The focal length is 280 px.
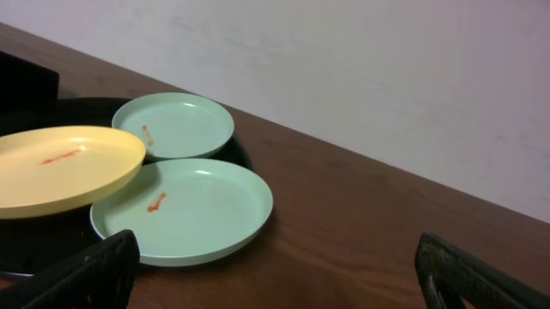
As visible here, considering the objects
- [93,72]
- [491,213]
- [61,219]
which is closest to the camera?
[61,219]

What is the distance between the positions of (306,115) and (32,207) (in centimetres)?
47.5

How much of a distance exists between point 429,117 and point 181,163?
462mm

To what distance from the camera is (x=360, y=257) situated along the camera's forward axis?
0.350 meters

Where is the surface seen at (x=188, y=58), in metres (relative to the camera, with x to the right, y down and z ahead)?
(-0.190, -0.212, 0.618)

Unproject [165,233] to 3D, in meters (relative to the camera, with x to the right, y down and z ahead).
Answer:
(-0.111, 0.081, 0.284)

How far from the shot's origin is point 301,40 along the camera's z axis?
54.1cm

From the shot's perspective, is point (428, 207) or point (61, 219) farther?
point (428, 207)

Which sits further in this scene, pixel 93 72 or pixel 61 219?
pixel 93 72

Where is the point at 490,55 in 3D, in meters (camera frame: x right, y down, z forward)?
(0.366, -0.169, 0.474)

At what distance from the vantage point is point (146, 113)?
46.5 centimetres

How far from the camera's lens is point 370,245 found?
14.73 inches

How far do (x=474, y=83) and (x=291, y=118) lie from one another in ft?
1.127

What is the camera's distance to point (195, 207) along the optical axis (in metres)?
0.326

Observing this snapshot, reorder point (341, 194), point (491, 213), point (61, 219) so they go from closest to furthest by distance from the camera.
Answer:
1. point (61, 219)
2. point (341, 194)
3. point (491, 213)

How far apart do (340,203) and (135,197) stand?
287 mm

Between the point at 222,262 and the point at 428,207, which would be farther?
the point at 428,207

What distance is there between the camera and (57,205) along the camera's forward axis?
0.807ft

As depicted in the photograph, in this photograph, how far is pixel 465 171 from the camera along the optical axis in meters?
0.566

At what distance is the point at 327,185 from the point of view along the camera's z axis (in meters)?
0.472

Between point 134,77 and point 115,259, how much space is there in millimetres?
662

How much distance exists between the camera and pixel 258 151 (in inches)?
19.96

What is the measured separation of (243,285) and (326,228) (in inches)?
5.77
